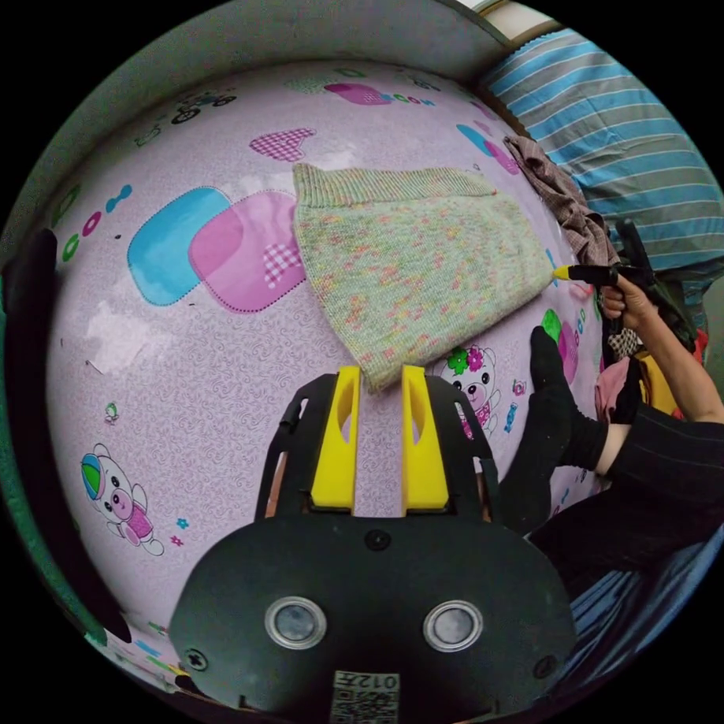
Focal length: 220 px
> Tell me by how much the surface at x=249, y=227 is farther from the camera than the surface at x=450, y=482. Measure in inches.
The distance from the camera to the surface at x=249, y=227 exceeds that to the surface at x=450, y=482 by 4 inches.
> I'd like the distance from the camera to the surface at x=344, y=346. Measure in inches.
Along the camera's viewing axis, the surface at x=344, y=346 is 8 inches out.
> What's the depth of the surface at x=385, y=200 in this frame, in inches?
The depth of the surface at x=385, y=200 is 8 inches.
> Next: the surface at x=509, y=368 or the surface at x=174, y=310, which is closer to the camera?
Between the surface at x=174, y=310 and the surface at x=509, y=368, the nearer to the camera turns out to be the surface at x=174, y=310.
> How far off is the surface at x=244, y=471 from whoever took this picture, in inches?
The surface at x=244, y=471 has a depth from the camera of 6 inches.
